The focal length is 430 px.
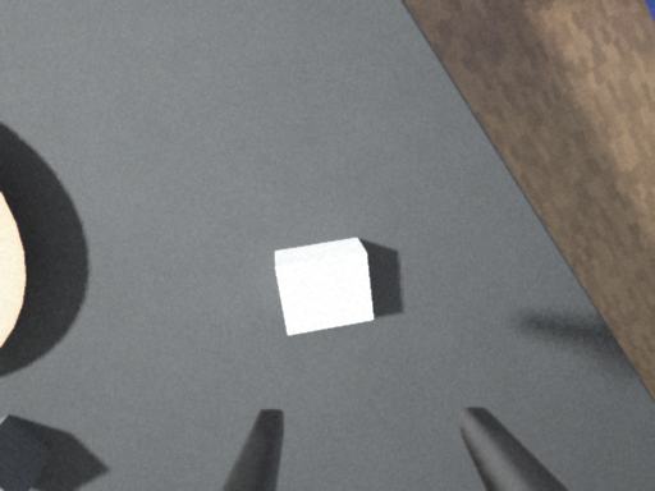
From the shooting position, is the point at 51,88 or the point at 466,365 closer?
the point at 51,88

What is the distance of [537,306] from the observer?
247 mm

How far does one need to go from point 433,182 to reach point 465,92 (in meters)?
1.040

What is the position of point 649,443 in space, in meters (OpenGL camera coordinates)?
(0.221, -0.136, -0.296)

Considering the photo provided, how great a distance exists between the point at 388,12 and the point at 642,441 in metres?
0.321

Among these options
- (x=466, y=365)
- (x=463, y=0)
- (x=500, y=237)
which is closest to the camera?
(x=500, y=237)

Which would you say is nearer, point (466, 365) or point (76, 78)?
point (76, 78)

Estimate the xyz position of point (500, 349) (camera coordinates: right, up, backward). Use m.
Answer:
(0.102, -0.062, -0.254)

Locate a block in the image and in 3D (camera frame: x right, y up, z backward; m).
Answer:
(324, 285), at (-0.002, -0.019, -0.202)

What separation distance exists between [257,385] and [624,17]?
1381 millimetres

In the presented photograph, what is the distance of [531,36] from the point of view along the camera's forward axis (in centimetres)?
111.1

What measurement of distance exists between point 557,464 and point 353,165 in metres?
0.250

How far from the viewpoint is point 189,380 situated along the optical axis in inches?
9.21

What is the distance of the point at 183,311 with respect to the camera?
0.220m

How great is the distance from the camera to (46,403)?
22.7cm

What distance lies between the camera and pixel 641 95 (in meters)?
1.200

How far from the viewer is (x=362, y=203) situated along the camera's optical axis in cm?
21.4

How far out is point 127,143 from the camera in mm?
191
